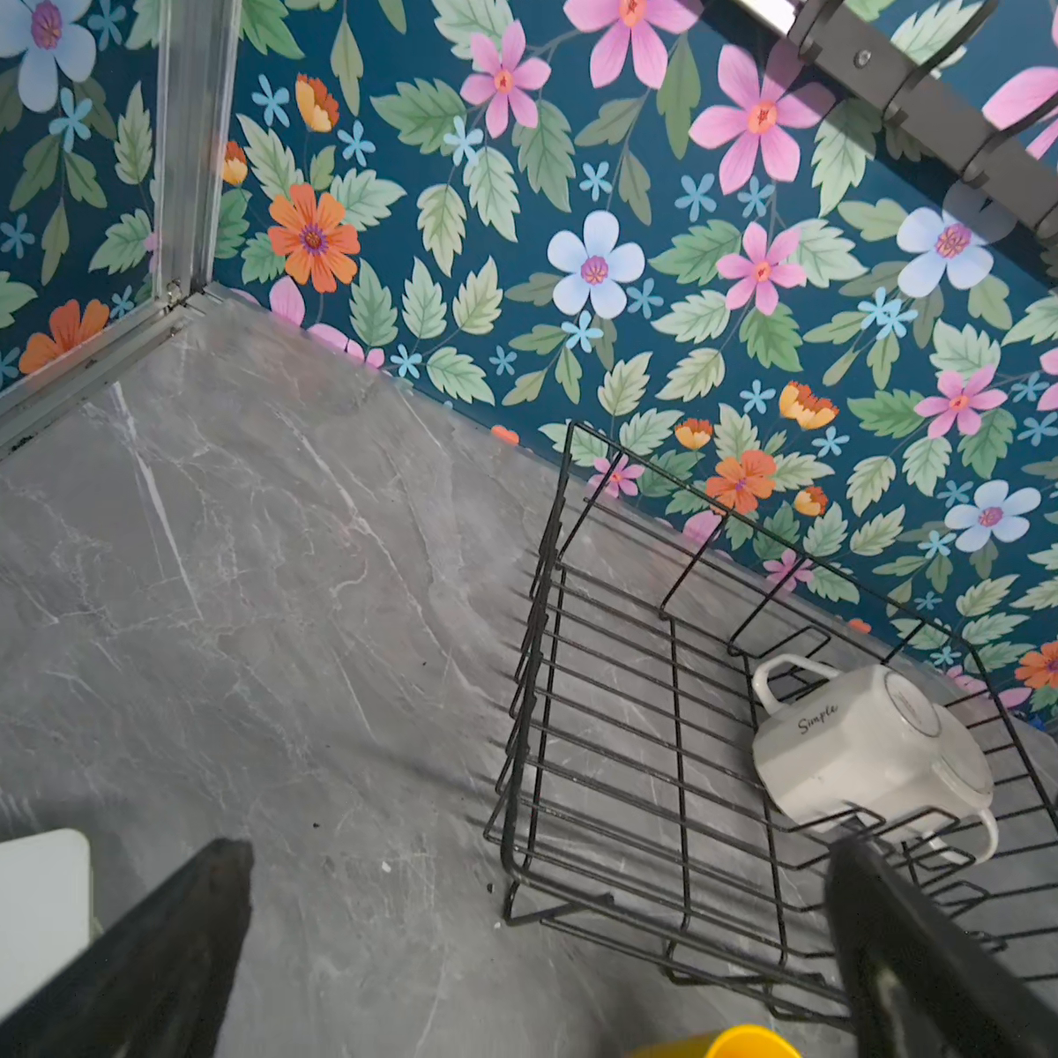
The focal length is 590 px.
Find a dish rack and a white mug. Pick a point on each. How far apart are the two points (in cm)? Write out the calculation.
Dish rack: pixel (654, 857), depth ≈ 40.2 cm
White mug: pixel (848, 747), depth ≈ 40.0 cm
Offset across the image ≈ 14.9 cm
Depth offset = 40.2 - 40.0 = 0.2 cm
Straight-line distance = √(offset across the image² + depth offset²) = √(14.9² + 0.2²) = 14.9 cm
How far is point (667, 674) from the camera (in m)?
0.517
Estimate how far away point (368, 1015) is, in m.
0.282
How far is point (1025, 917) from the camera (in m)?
0.539
